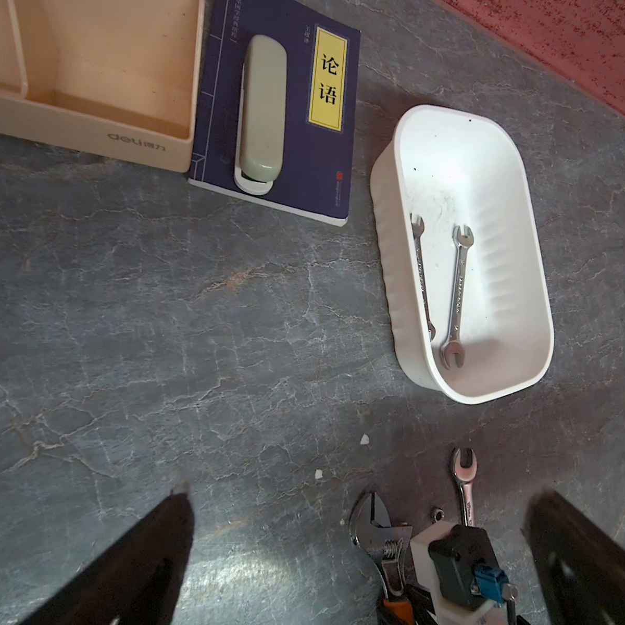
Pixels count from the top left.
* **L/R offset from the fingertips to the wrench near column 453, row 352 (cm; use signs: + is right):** +9.6
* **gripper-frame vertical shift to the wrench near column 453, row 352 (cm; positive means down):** +11.2
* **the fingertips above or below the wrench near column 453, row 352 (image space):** below
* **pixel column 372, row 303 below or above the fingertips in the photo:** above
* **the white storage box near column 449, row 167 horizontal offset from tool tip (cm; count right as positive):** +10.0
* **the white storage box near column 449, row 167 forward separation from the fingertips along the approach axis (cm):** 35.5
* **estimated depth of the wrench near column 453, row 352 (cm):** 36.3
